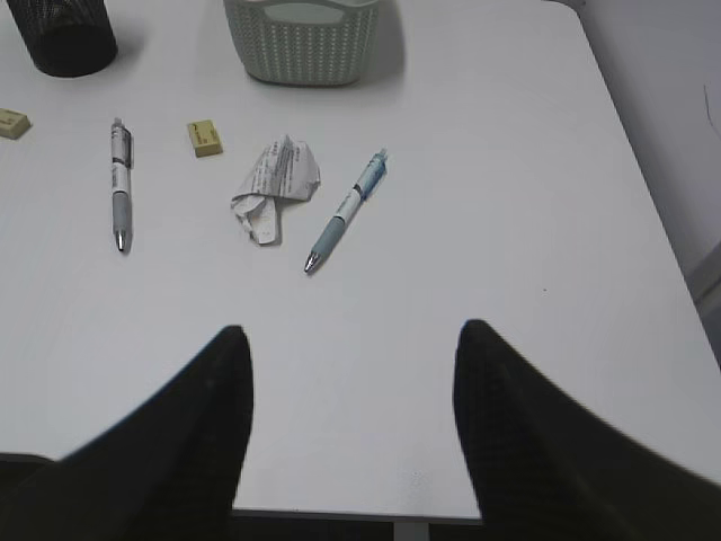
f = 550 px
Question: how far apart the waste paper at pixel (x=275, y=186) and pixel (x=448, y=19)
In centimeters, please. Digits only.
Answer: 33.4

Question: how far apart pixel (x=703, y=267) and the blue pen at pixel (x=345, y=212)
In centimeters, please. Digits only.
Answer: 28.4

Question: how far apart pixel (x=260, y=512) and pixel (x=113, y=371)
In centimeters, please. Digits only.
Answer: 12.8

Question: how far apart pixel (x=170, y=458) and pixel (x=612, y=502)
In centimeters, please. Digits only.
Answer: 5.3

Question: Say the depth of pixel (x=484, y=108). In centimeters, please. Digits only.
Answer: 53.6

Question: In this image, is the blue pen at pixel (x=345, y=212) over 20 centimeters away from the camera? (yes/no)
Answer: Yes

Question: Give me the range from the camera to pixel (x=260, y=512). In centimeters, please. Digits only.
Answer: 31.0

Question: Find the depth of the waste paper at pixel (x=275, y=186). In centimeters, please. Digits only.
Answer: 42.4

